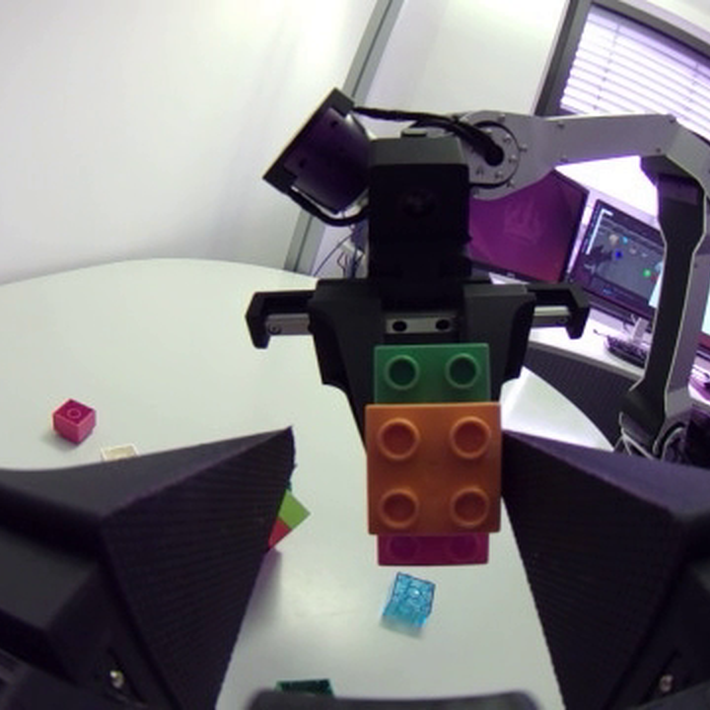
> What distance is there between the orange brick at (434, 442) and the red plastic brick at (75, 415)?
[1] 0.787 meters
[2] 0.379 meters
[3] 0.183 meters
2
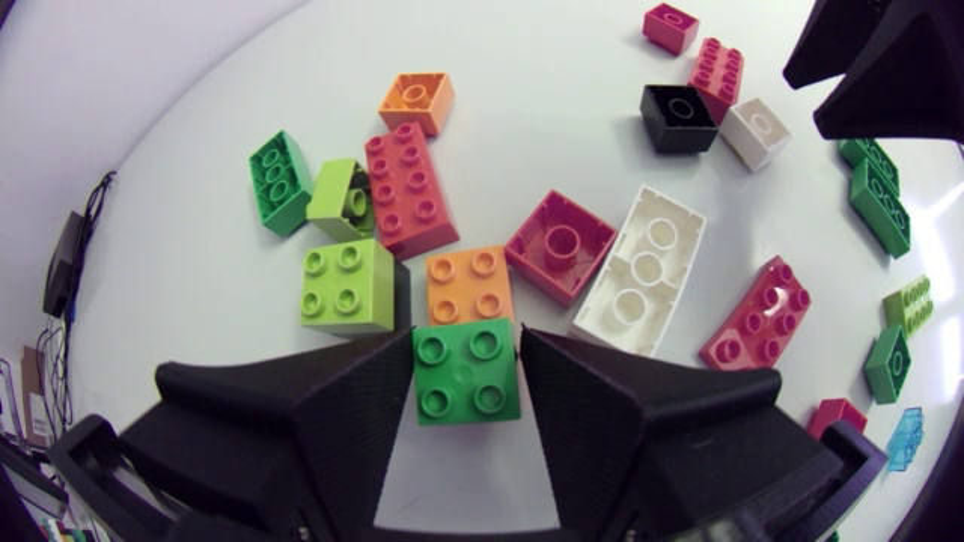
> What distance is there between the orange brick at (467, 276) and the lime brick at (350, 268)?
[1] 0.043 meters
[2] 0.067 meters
1
